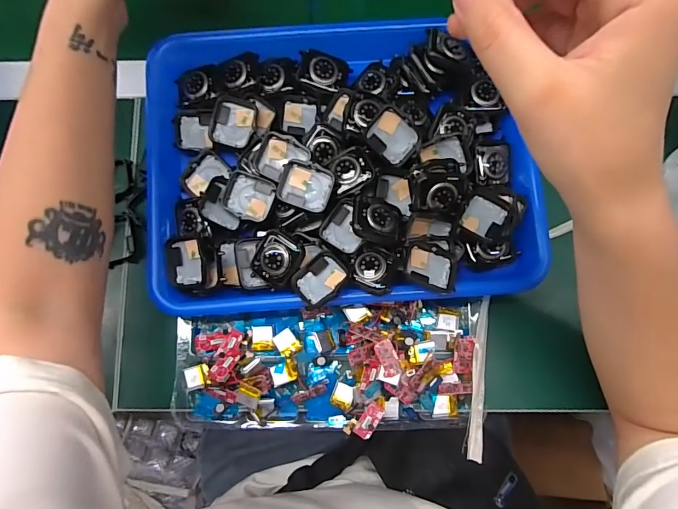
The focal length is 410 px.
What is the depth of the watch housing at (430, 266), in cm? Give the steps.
Edge pixels: (405, 266), (456, 266)
Physical size ≈ 4.0 cm
Size in pixels = 456 - 405 = 51 px
Depth = focal length · physical size / size in pixels = 410 · 4.0 / 51 = 32.2 cm
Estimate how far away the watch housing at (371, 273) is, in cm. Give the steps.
Edge pixels: (373, 245), (373, 294)
Physical size ≈ 3.7 cm
Size in pixels = 294 - 245 = 49 px
Depth = focal length · physical size / size in pixels = 410 · 3.7 / 49 = 31.0 cm
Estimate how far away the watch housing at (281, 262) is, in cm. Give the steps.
Edge pixels: (292, 238), (261, 278)
Physical size ≈ 4.0 cm
Size in pixels = √((292 - 261)² + (278 - 238)²) = 51 px
Depth = focal length · physical size / size in pixels = 410 · 4.0 / 51 = 32.2 cm
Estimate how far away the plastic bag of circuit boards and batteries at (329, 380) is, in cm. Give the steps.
Edge pixels: (175, 367), (486, 377)
Physical size ≈ 25.8 cm
Size in pixels = √((486 - 175)² + (377 - 367)²) = 311 px
Depth = focal length · physical size / size in pixels = 410 · 25.8 / 311 = 34.0 cm
